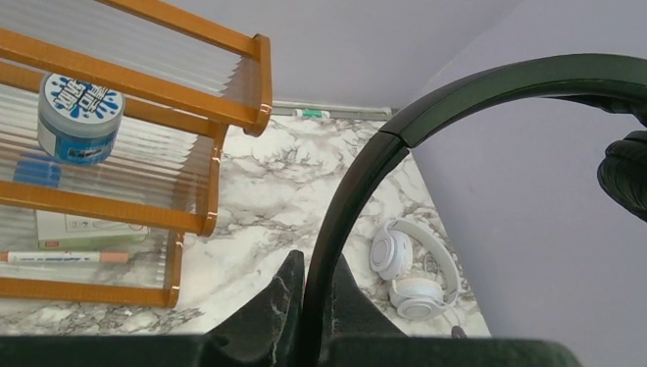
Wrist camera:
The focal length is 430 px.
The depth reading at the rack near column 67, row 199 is 15.3 inches.
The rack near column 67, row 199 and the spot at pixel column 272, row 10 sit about 15.2 inches from each other.
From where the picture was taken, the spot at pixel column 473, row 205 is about 35.5 inches away.
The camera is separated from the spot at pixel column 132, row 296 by 19.7 inches.
